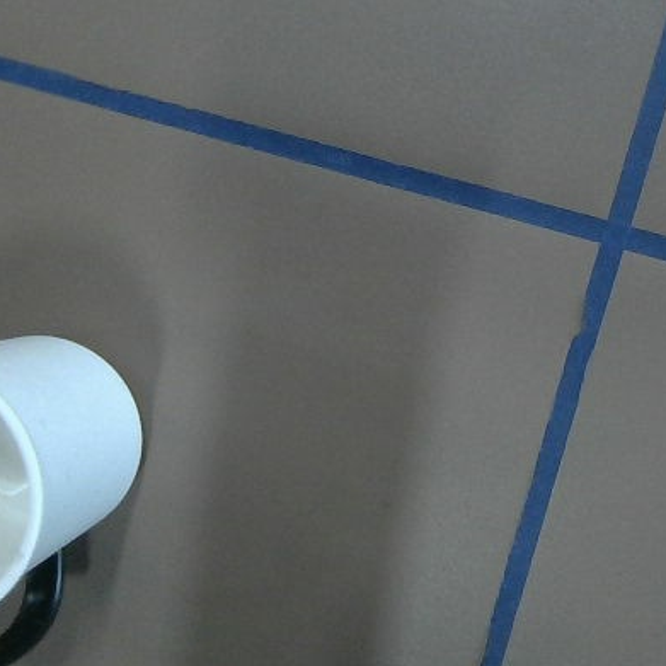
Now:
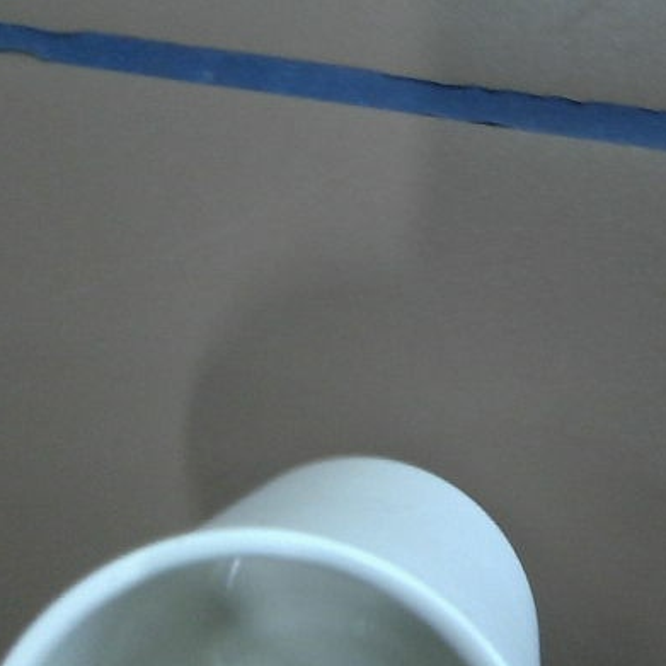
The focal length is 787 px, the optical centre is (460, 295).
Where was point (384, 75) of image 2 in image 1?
[73, 79]
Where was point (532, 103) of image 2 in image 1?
[158, 106]
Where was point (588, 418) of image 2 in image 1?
[176, 298]
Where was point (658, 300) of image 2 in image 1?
[221, 232]
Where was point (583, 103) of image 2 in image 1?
[187, 110]
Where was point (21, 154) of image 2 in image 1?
out of view
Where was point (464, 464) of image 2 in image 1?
[103, 318]
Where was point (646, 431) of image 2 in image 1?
[208, 309]
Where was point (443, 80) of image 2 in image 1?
[107, 87]
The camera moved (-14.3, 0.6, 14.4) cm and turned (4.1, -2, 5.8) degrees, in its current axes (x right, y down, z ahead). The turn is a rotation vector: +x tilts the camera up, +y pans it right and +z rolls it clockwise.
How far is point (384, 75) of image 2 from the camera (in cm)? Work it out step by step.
In image 1: (73, 79)
Lens distortion: small
With the camera's turn undone = (73, 79) rotated by (-4.1, 2, -5.8) degrees = (96, 179)
Disparity in x = 96 − 384 = -288 px
Pixels from centre = 96 − 460 = -364 px
Depth = (focal length × move right − pixels from centre × move ahead) / disparity = (787 × (-14.3) − (-364) × 14.4) / (-288) = (-11254.1 − (-5241.6)) / (-288) = -6012.5 / (-288) = 20.9 cm
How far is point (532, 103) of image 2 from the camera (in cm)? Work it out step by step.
In image 1: (158, 106)
Lens distortion: small
With the camera's turn undone = (158, 106) rotated by (-4.1, 2, -5.8) degrees = (179, 196)
Disparity in x = 179 − 532 = -353 px
Pixels from centre = 179 − 460 = -281 px
Depth = (focal length × move right − pixels from centre × move ahead) / disparity = (787 × (-14.3) − (-281) × 14.4) / (-353) = (-11254.1 − (-4046.4)) / (-353) = -7207.7 / (-353) = 20.4 cm
